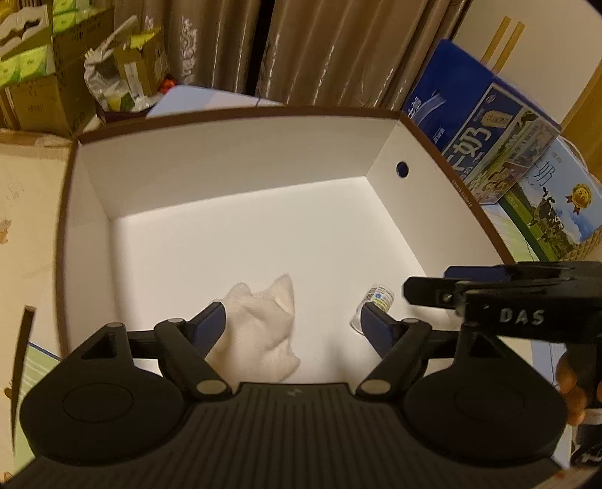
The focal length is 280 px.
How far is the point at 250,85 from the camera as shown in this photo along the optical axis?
125.6 centimetres

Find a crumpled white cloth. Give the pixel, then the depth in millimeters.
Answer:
(259, 331), 192 millimeters

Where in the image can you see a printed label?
[380,297]

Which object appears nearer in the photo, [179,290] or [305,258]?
[179,290]

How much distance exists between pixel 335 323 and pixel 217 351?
0.393 feet

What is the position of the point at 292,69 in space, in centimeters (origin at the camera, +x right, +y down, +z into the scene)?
(-0.9, -81.5, 117.3)

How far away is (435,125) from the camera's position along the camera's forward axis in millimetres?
279

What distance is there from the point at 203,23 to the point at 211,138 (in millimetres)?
1279

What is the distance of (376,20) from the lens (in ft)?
3.047

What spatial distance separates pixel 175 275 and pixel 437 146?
0.315 meters

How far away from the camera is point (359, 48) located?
3.479ft

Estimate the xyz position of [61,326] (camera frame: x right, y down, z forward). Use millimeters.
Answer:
(-115, 44, 98)

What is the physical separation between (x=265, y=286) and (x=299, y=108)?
0.170 m

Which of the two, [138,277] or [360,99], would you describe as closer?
[138,277]

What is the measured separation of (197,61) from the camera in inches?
46.78

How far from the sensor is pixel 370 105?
1.237 metres

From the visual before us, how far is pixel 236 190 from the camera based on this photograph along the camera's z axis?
30.4 centimetres

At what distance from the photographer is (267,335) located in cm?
19.5

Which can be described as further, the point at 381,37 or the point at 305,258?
the point at 381,37
